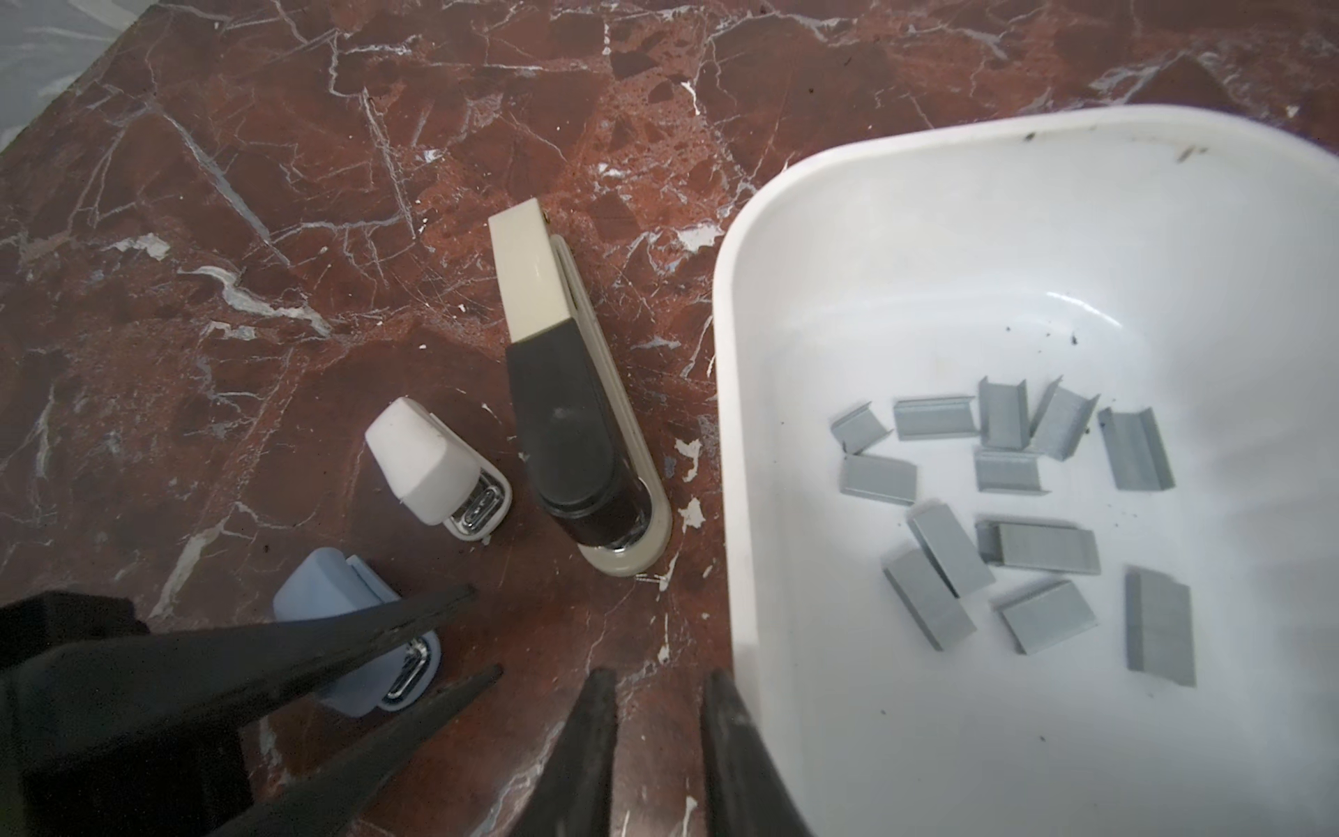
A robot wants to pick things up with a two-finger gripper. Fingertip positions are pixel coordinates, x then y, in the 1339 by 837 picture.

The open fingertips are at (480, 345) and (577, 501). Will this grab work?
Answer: No

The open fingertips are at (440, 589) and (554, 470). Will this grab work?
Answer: No

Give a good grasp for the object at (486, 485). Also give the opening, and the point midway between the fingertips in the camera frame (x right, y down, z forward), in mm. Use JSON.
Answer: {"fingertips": [[404, 515], [499, 425]], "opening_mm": 49, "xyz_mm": [-81, 18, 191]}

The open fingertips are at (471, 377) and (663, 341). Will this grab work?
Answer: Yes

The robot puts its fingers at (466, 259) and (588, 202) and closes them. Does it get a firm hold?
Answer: No

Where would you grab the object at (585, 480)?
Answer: [[504, 384], [623, 338]]

